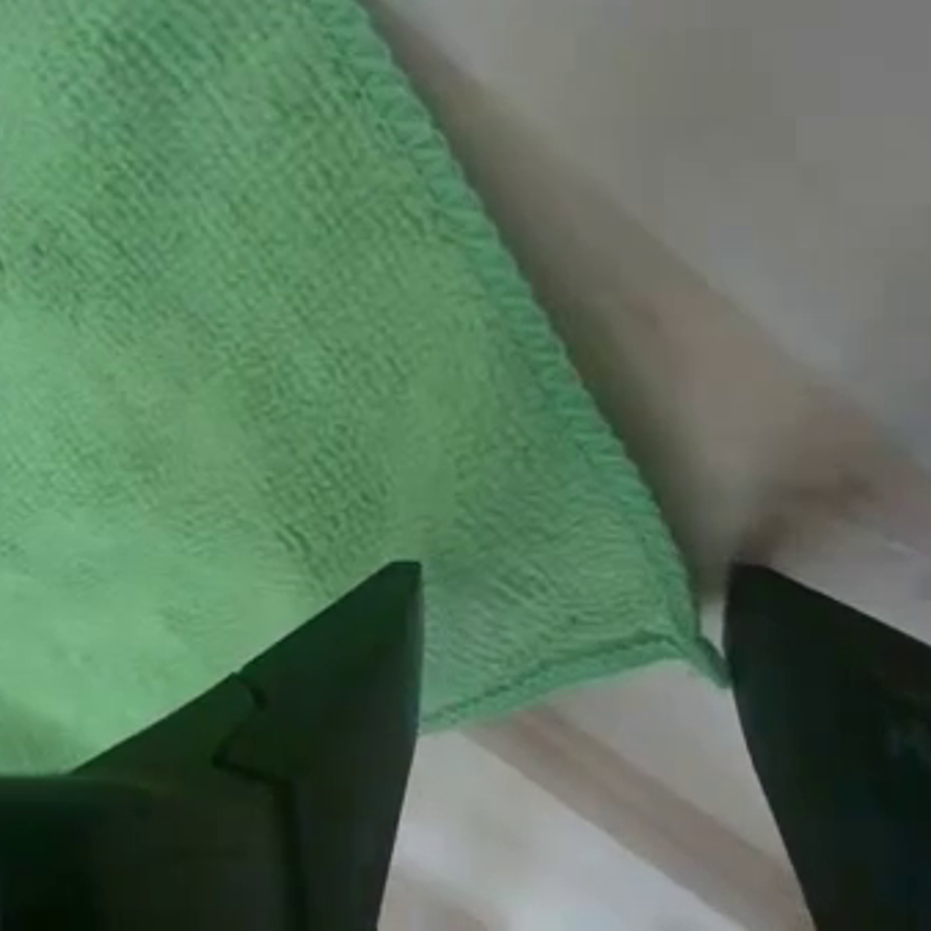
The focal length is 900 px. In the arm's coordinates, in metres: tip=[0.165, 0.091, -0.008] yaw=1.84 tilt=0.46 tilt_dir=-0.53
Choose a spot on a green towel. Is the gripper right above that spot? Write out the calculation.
Green towel: pixel (86, 362)
Spot straight below the gripper: (586, 575)
Error right in the image ≈ -0.069 m
Error up in the image ≈ 0.018 m
Image right, in the arm's axes = (cos(yaw), sin(yaw)) = (cos(1.84), sin(1.84)) = (-0.266, 0.964)
Image up, in the arm's axes = (-sin(yaw), cos(yaw)) = (-0.964, -0.266)
Move = error right × image right + error up × image up = -0.069 × (-0.266, 0.964) + 0.018 × (-0.964, -0.266) = (0.001, -0.071) m
New position = tip + move = (0.165, 0.091) + (0.001, -0.071) = (0.166, 0.020) m
Length of the move = √(0.001² + (-0.071)²) = 0.071 m
Lined up (within 0.02 m)? 0.071 ≥ 0.02, so no
